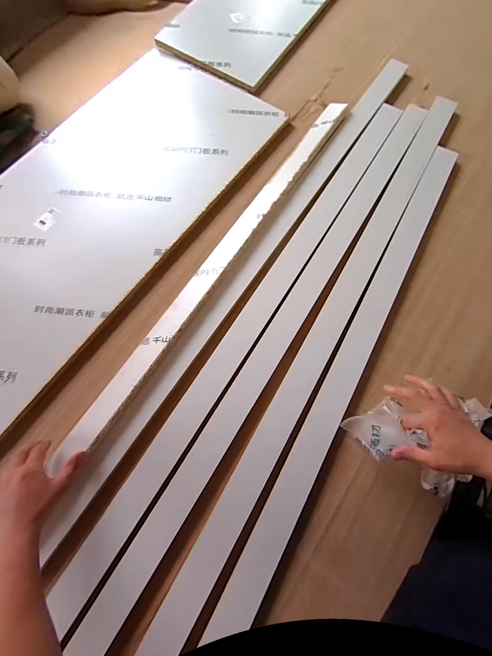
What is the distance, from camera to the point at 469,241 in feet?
1.903

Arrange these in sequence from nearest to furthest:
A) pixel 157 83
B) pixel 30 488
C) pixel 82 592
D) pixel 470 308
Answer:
pixel 30 488, pixel 82 592, pixel 470 308, pixel 157 83

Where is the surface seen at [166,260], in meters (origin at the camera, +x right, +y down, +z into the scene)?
(-0.176, -0.153, 0.607)

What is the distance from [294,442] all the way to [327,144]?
2.340 ft

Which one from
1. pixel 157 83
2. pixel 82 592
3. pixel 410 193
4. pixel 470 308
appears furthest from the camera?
pixel 157 83

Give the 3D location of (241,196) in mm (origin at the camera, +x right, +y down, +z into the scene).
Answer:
(-8, -327, 654)

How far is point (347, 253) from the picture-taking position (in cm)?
57.4

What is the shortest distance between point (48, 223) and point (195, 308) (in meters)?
0.426

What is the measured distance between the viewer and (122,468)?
0.483 m

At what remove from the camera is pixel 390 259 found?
558 mm

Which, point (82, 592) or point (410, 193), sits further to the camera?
point (410, 193)

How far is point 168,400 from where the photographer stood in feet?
1.680

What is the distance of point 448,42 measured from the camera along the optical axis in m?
0.769

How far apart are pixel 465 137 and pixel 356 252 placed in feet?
1.676

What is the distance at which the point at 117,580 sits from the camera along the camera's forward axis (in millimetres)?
433

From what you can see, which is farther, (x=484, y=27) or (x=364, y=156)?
(x=484, y=27)

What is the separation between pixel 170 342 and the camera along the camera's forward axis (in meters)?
0.526

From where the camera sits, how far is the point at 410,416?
1.333ft

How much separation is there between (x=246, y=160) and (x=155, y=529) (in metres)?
0.807

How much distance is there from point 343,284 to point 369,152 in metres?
0.381

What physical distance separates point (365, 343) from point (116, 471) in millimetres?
523

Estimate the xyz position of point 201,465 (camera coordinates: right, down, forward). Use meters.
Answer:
(-0.076, 0.244, 0.470)

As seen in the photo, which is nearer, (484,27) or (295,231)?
(295,231)
